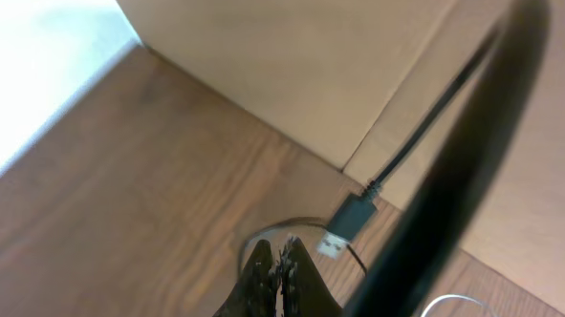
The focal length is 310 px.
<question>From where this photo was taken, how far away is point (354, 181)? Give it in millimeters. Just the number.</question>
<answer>446</answer>
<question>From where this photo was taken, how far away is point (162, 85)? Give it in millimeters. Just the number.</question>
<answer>497</answer>
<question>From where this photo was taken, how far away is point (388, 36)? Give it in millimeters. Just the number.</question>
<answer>209</answer>
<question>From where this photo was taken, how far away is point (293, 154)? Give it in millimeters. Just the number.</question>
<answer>459</answer>
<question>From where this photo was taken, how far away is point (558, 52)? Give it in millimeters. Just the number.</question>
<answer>158</answer>
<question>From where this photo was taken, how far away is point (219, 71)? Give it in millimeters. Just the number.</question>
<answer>421</answer>
